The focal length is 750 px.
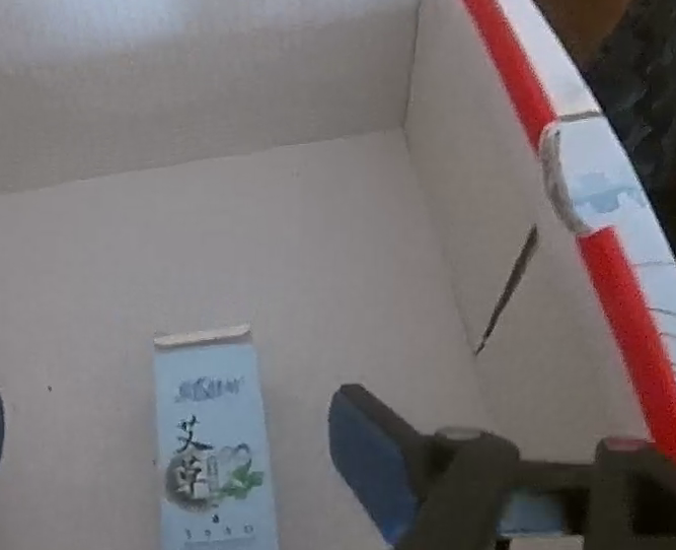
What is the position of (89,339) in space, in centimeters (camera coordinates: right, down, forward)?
(-8.4, 2.3, 24.7)

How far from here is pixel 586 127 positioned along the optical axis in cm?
30.4

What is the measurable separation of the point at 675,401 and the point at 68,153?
222 mm

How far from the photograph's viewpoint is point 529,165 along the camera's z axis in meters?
0.18

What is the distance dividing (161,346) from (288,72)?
0.11 metres

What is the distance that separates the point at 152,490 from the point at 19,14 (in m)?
0.15

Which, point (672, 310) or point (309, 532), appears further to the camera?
point (672, 310)

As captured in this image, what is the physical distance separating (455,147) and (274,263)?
0.08 metres

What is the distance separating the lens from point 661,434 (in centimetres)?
13.5

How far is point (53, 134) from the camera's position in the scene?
9.99 inches

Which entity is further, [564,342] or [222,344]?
[222,344]

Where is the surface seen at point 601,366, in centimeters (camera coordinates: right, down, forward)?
(5.7, 2.0, 15.5)

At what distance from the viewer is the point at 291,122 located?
0.913ft

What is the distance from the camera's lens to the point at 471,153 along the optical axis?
0.22 meters

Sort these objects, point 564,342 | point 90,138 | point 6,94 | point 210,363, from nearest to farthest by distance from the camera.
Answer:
point 564,342 → point 210,363 → point 6,94 → point 90,138

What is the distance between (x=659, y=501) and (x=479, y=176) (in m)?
0.14

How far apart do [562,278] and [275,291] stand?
11.8cm

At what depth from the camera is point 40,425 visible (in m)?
0.23

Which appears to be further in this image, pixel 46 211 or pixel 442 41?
pixel 46 211

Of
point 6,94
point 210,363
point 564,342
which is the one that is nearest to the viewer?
point 564,342

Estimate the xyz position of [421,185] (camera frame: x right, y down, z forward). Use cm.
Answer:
(3.2, -3.3, 28.1)

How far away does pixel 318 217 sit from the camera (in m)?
0.28

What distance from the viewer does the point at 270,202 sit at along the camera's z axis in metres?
0.28
